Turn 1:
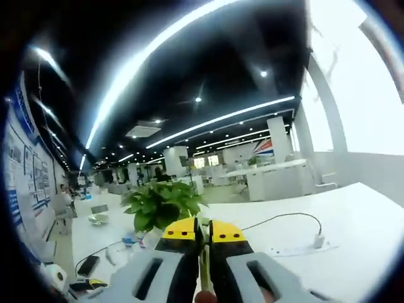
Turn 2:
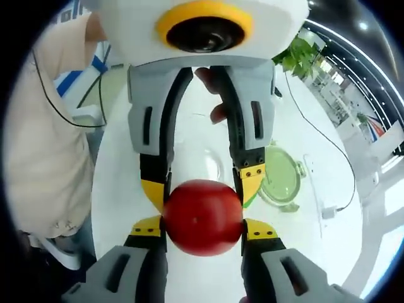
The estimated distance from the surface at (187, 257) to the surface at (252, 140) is 0.2 meters.
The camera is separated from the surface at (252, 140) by 0.1 meters.
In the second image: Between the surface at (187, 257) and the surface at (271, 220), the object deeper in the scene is the surface at (271, 220).
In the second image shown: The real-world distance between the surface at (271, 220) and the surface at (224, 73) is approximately 0.3 meters.
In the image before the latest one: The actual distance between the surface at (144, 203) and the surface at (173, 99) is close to 2.9 meters.
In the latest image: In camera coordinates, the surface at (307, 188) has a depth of 0.3 meters.
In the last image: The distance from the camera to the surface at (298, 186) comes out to 0.3 meters.
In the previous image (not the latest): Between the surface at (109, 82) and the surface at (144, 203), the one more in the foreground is the surface at (144, 203).
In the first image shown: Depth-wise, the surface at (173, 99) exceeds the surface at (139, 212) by 2.5 meters.
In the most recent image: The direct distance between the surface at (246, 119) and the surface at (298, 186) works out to 0.3 meters.
